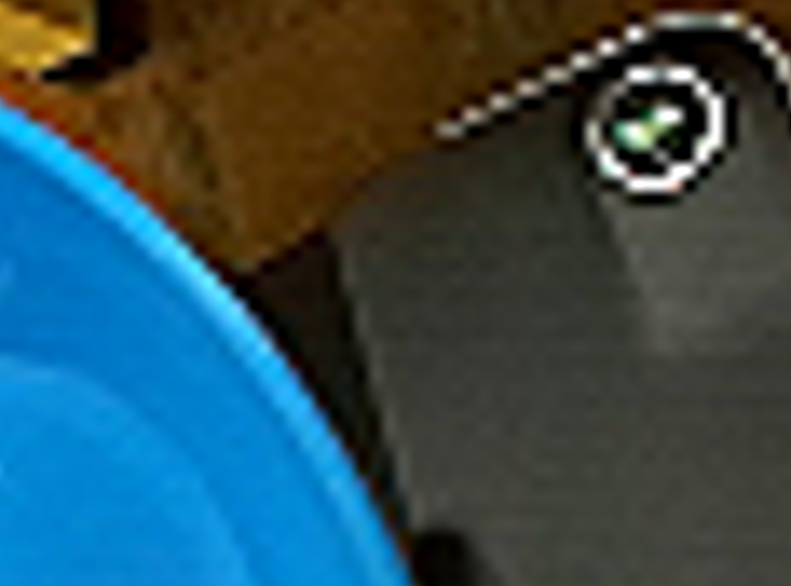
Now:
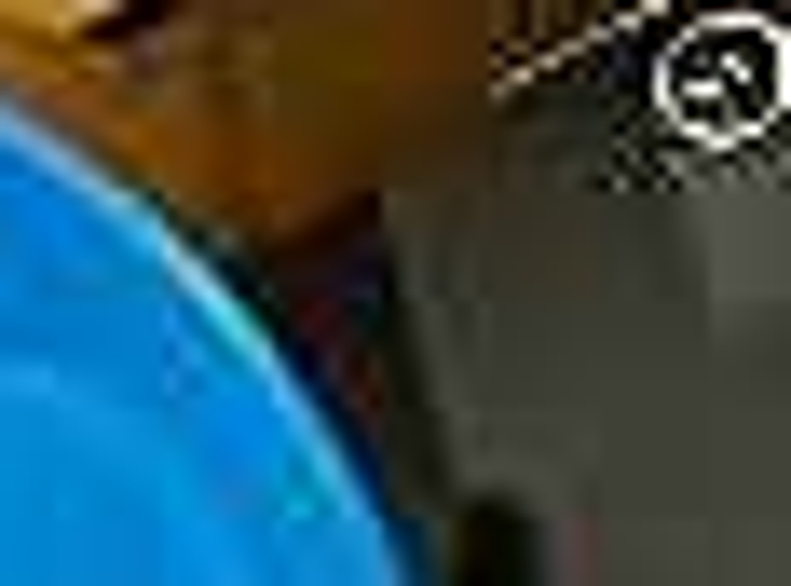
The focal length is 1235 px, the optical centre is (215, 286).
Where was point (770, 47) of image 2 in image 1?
[700, 100]
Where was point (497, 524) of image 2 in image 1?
[442, 549]
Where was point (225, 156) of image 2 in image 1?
[192, 196]
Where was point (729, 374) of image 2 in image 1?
[658, 408]
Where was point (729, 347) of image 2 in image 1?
[658, 382]
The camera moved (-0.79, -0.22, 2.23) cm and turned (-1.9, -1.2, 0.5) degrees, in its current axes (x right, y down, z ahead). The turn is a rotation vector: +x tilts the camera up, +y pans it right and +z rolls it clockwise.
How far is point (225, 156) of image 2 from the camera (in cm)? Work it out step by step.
In image 1: (192, 196)
Lens distortion: small
With the camera's turn undone = (192, 196) rotated by (1.9, 1.2, -0.5) degrees = (217, 155)
Disparity in x = 217 - 225 = -8 px, too small to triangulate
Estimated depth ≈ 104.0 cm
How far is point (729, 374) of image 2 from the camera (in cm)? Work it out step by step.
In image 1: (658, 408)
Lens distortion: small
With the camera's turn undone = (658, 408) rotated by (1.9, 1.2, -0.5) degrees = (687, 364)
Disparity in x = 687 - 729 = -42 px
Pixels from centre = 687 - 215 = 472 px
Depth = (focal length · move right - pixels from centre · move ahead) / disparity = (1235 · (-0.79) - 472 · 2.23) / (-42) = (-975.65 - 1052.56) / (-42) = -2028.21 / (-42) = 48.3 cm
